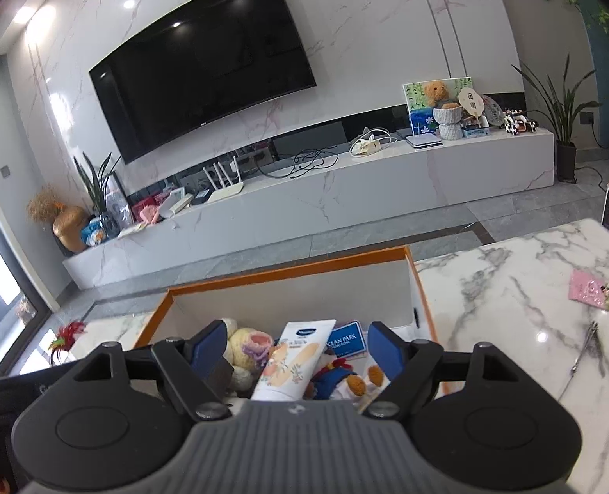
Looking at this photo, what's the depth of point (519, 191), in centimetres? 122 cm
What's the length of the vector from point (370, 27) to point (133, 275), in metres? 2.06 m
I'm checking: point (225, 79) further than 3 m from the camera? no
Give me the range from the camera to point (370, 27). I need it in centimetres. 111 cm
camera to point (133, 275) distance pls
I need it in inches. 69 in
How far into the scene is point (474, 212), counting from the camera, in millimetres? 1210 mm
